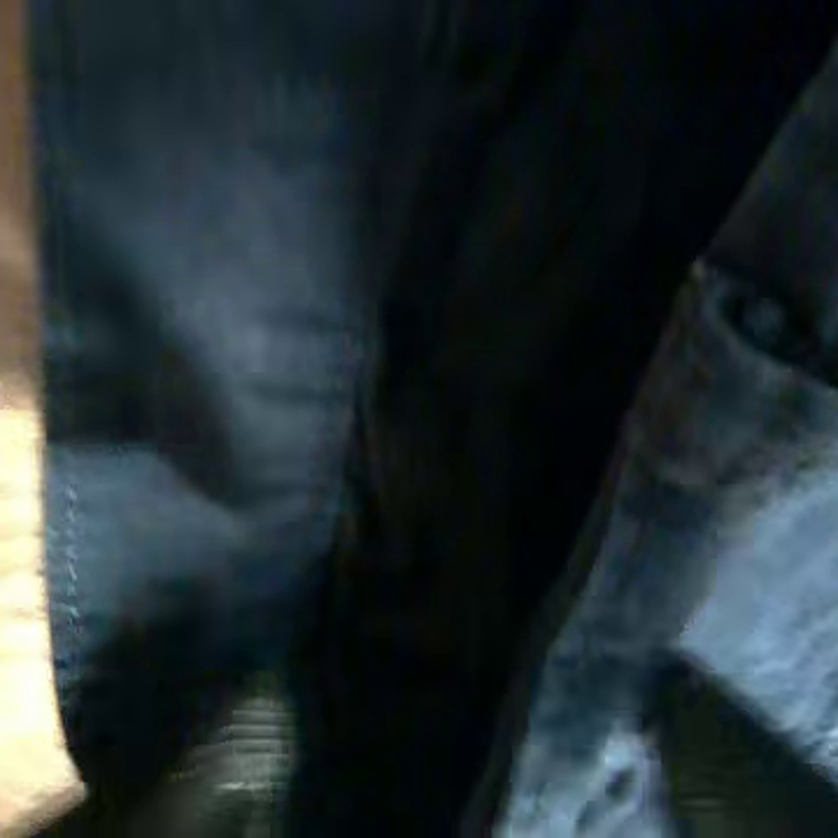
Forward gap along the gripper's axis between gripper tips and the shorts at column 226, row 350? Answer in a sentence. Moving straight along its axis, the tool tip reaches the level of the shorts at column 226, row 350 after 2.0 centimeters.
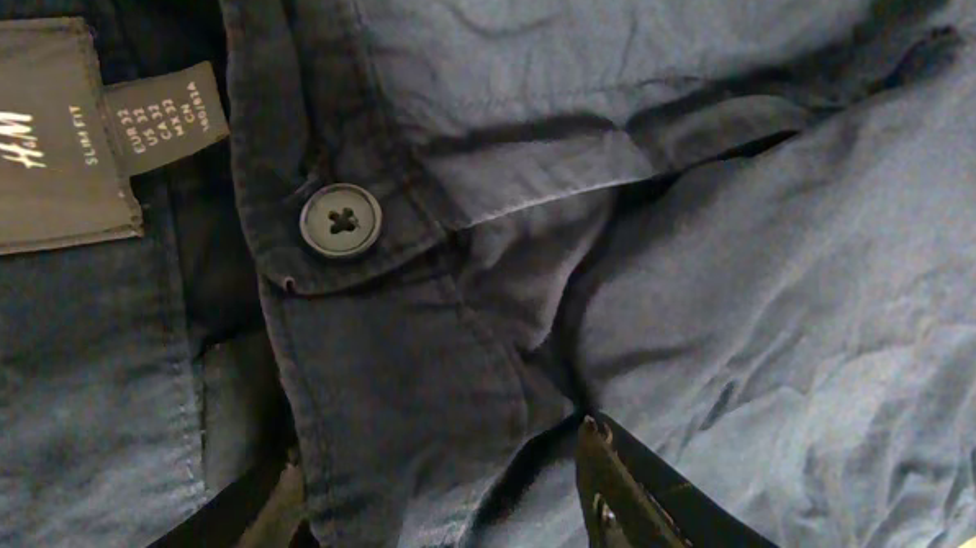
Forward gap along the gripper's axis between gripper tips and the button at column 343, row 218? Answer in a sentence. Moving straight along its axis, the tool tip reaches the level of the button at column 343, row 218 after 3.0 centimeters.
